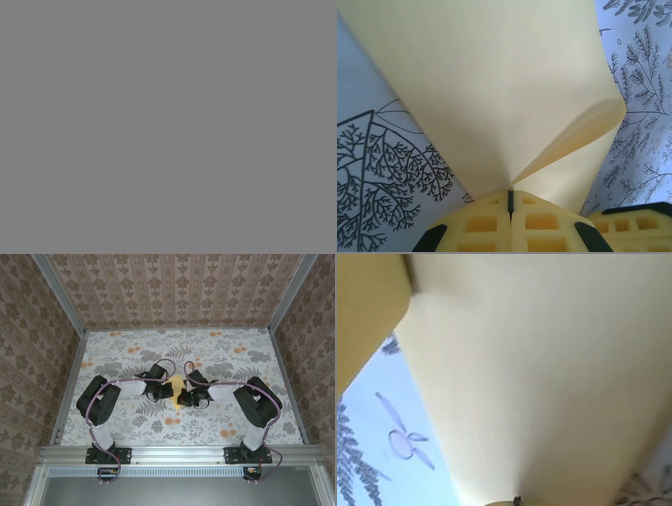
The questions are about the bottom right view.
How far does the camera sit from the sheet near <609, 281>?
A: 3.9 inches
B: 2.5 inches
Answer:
B: 2.5 inches
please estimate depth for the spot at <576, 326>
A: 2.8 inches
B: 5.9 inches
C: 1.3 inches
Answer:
A: 2.8 inches
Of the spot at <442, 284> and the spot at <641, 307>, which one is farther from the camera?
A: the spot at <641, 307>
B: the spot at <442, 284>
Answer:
B: the spot at <442, 284>
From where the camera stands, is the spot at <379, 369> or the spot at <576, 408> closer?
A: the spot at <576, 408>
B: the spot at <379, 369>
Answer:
A: the spot at <576, 408>
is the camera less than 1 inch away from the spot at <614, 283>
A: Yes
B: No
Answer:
B: No
